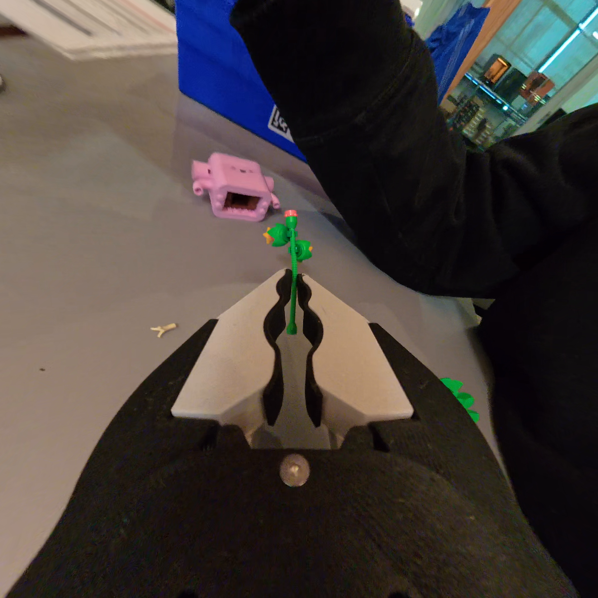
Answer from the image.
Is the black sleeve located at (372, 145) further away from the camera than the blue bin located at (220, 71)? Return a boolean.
False

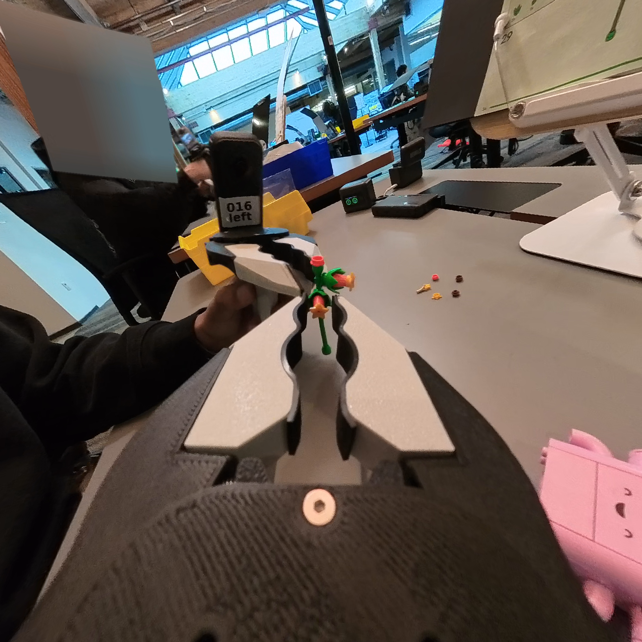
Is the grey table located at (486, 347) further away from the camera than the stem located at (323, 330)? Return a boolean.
True

